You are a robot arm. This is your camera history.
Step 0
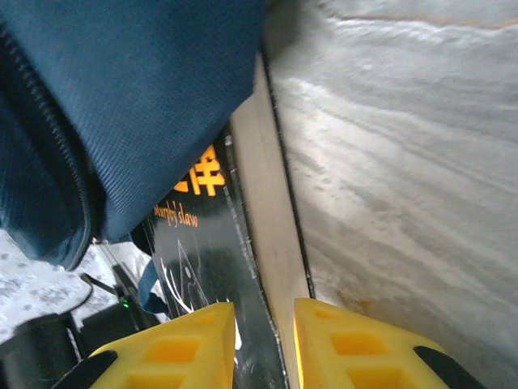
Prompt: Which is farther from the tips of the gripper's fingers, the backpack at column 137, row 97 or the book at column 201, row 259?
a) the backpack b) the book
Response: a) the backpack

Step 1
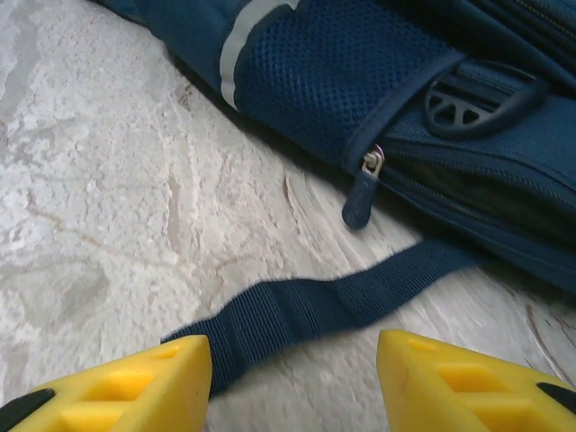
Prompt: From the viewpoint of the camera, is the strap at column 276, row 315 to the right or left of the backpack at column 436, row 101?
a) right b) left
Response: b) left

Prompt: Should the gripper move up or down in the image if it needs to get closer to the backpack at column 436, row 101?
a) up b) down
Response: a) up

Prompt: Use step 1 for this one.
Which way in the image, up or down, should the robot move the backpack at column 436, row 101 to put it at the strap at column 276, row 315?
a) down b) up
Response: a) down

